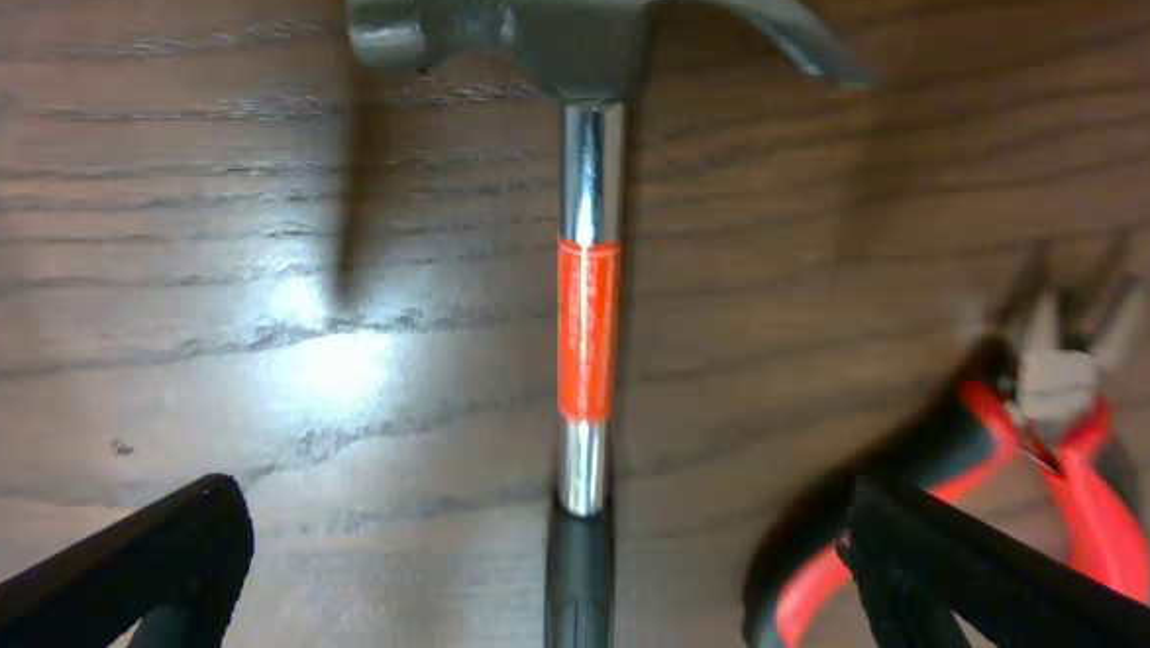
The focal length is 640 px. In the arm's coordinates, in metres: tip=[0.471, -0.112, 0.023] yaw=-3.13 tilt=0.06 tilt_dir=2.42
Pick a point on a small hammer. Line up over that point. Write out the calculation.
Small hammer: at (548, 0)
Spot straight below the gripper: (527, 390)
Gap right in the picture ≈ 0.002 m
Gap up in the picture ≈ 0.071 m
Picture right, in the arm's axes = (cos(yaw), sin(yaw)) = (cos(-3.13), sin(-3.13)) = (-1.000, -0.012)
Picture up, in the arm's axes = (-sin(yaw), cos(yaw)) = (0.012, -1.000)
Move = gap right × picture right + gap up × picture up = 0.002 × (-1.000, -0.012) + 0.071 × (0.012, -1.000) = (-0.001, -0.071) m
New position = tip + move = (0.471, -0.112) + (-0.001, -0.071) = (0.470, -0.183) m
Length of the move = √((-0.001)² + (-0.071)²) = 0.071 m
Lined up before the move (within 0.02 m)? 0.071 ≥ 0.02, so no
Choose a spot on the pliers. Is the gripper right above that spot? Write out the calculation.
Pliers: at (1027, 409)
Spot straight below the gripper: (527, 390)
Gap right in the picture ≈ 0.091 m
Gap up in the picture ≈ 0.003 m
Picture right, in the arm's axes = (cos(yaw), sin(yaw)) = (cos(-3.13), sin(-3.13)) = (-1.000, -0.012)
Picture up, in the arm's axes = (-sin(yaw), cos(yaw)) = (0.012, -1.000)
Move = gap right × picture right + gap up × picture up = 0.091 × (-1.000, -0.012) + 0.003 × (0.012, -1.000) = (-0.091, -0.004) m
New position = tip + move = (0.471, -0.112) + (-0.091, -0.004) = (0.380, -0.116) m
Length of the move = √((-0.091)² + (-0.004)²) = 0.091 m
Lined up (within 0.02 m)? 0.091 ≥ 0.02, so no
